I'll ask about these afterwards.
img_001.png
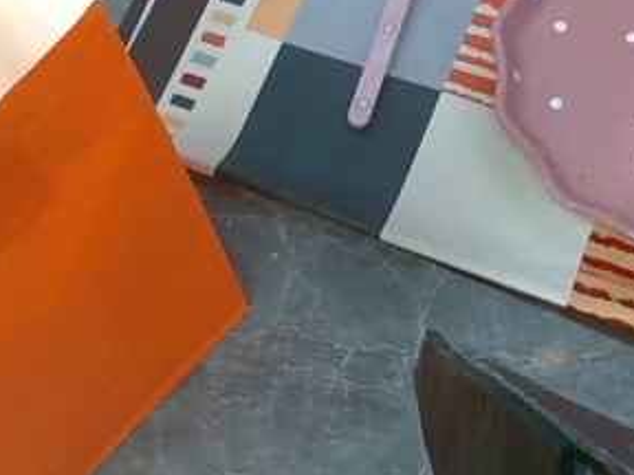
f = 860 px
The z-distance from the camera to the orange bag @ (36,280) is 9.8 inches.
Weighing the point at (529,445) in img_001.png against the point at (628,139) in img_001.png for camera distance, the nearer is the point at (529,445) in img_001.png.
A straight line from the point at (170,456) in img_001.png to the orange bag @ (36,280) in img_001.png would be 7.7 inches long.
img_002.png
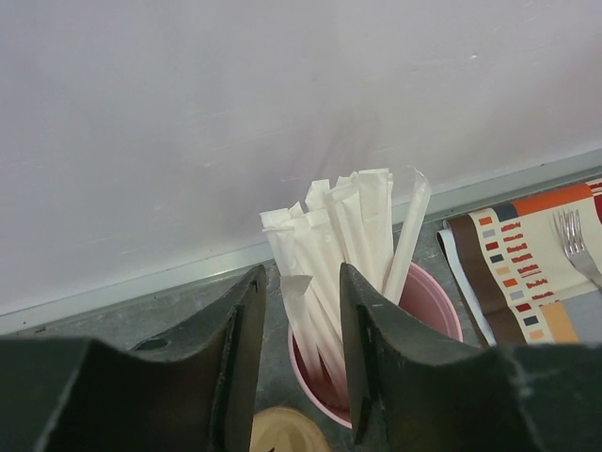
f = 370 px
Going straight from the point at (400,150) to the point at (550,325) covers 9.2 inches.
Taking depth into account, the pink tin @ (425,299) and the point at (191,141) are 7.4 inches apart.
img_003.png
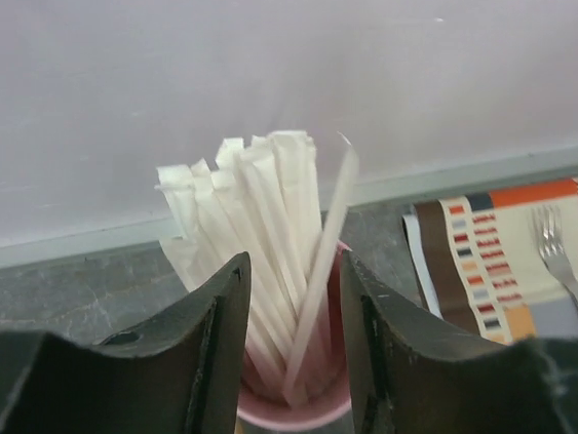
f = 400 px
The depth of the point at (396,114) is 12.8 inches.
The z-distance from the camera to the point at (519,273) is 14.8 inches.
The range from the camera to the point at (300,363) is 10.5 inches.
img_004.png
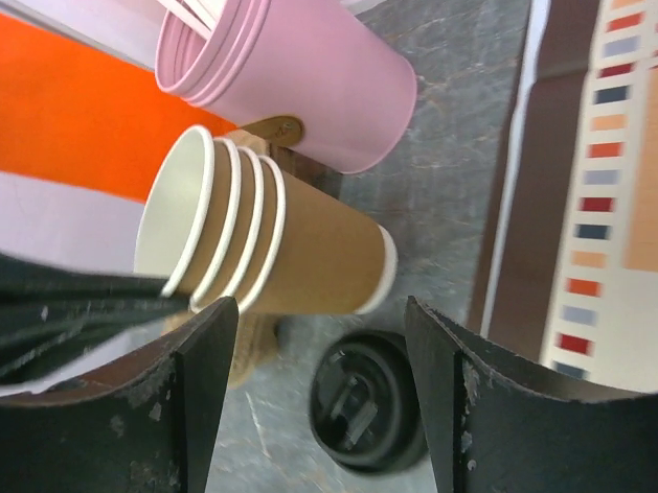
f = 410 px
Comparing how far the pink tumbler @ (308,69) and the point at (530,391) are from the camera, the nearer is the point at (530,391).
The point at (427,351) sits 4.6 inches from the camera.
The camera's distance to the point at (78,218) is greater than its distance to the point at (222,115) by 14.8 inches.
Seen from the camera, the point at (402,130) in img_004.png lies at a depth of 12.1 inches.
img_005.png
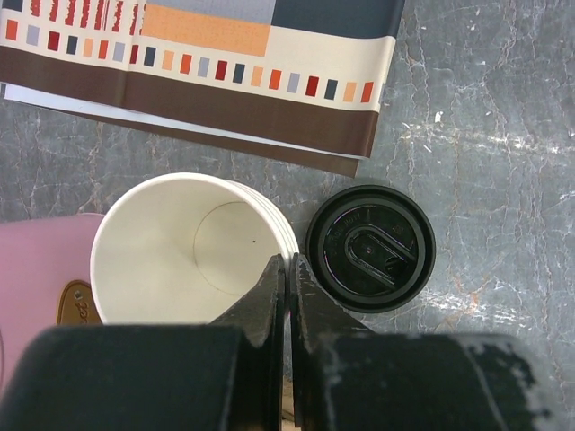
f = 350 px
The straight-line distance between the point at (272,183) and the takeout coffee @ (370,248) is 3.4 inches.
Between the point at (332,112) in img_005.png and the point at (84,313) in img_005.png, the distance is 8.2 inches.
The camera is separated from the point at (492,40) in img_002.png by 9.6 inches.
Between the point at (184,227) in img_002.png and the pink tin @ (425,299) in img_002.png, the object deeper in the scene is the point at (184,227) in img_002.png.
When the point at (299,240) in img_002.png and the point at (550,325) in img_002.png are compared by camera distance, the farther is the point at (550,325) in img_002.png.
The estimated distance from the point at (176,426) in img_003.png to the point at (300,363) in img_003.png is 8.5 inches.
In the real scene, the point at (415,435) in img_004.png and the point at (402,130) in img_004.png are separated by 8.3 inches, point to point.
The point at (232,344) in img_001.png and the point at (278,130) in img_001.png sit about 4.7 inches from each other.
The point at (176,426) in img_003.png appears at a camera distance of 2.5 inches.
